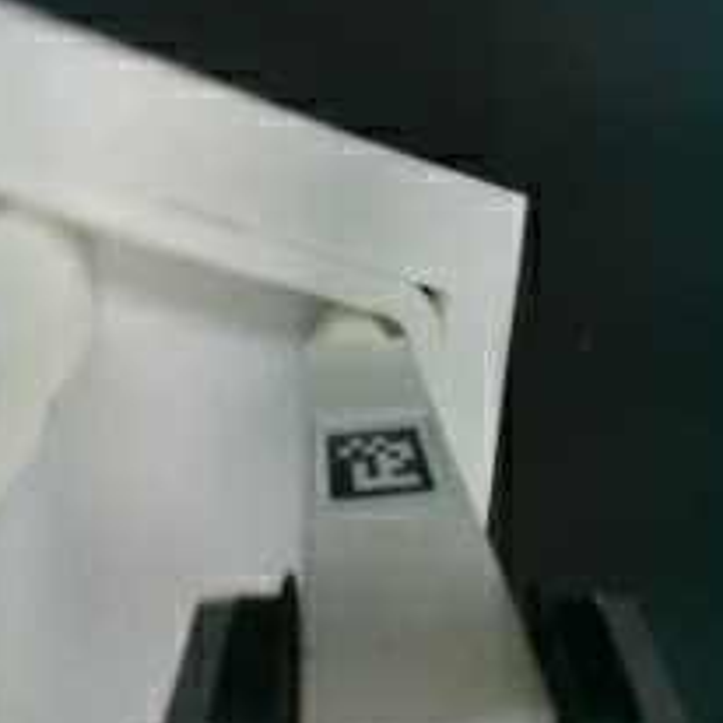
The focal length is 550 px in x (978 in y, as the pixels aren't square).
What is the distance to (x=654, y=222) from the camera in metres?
0.201

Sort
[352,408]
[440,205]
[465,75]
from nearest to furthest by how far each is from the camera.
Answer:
[352,408]
[440,205]
[465,75]

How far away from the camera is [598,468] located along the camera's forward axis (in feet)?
0.691

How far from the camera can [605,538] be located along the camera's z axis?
8.43 inches

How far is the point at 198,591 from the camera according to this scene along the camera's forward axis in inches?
8.09

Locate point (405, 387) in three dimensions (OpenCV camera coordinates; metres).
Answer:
(0.009, 0.003, 0.116)

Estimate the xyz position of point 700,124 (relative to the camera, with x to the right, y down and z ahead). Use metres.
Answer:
(0.123, -0.049, 0.198)

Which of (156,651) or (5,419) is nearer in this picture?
(5,419)

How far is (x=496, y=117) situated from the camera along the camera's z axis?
193mm

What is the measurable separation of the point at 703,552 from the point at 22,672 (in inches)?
10.17

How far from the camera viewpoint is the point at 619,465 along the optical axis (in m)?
0.211

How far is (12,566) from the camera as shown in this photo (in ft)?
0.652

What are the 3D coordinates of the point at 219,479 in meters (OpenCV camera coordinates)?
(-0.051, 0.024, 0.202)

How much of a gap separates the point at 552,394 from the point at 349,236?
0.293 feet

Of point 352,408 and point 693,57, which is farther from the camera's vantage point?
point 693,57

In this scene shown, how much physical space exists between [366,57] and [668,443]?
0.141 meters

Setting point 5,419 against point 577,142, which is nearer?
point 5,419

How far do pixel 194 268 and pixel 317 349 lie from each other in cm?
4.9

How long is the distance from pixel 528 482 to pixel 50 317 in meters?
0.162

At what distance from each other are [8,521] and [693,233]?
25.2 centimetres

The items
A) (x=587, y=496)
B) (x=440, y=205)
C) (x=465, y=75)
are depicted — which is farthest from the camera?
(x=587, y=496)

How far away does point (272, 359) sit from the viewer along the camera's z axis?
19.8cm

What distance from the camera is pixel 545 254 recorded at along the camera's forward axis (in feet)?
0.657
